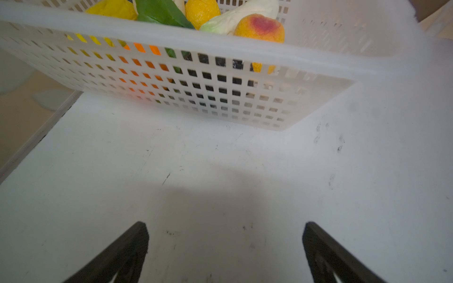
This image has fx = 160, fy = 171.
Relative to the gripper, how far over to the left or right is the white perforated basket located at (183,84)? left by 36 millimetres
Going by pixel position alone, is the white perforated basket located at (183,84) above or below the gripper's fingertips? above
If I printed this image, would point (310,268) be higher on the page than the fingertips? no
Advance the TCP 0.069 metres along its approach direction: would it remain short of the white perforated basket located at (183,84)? yes
